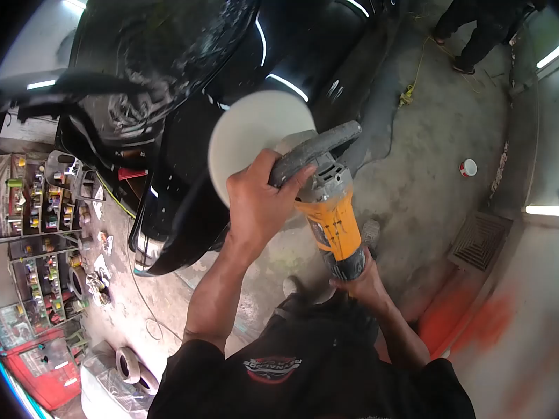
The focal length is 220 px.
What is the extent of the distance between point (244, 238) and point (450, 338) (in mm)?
1204

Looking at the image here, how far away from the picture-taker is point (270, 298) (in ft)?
4.795

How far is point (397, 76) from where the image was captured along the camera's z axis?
1144mm

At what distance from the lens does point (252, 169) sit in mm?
227

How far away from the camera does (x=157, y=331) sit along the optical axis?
1.947 meters

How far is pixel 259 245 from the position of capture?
261 mm

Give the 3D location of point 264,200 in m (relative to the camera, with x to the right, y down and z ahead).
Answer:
(-0.016, -0.009, 0.230)

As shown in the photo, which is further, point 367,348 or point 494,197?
point 494,197

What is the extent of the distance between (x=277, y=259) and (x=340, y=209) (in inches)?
46.97

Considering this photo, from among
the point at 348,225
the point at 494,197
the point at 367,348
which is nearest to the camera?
the point at 348,225

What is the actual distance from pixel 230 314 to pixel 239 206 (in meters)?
0.196

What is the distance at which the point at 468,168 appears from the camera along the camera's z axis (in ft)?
3.399

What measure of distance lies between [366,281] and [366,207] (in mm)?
973

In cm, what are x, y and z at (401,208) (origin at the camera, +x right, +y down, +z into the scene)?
(77.0, -1.0, 121.7)

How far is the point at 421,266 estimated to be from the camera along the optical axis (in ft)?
3.889

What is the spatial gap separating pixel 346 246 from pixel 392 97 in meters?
1.363

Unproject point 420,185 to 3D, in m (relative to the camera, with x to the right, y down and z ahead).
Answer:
(0.913, -0.169, 1.182)

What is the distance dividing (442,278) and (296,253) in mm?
1062

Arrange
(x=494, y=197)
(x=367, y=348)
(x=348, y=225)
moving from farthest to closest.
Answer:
(x=494, y=197), (x=367, y=348), (x=348, y=225)

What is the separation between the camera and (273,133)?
36.2cm

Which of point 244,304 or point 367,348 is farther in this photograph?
point 244,304

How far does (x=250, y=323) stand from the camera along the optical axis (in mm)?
1511
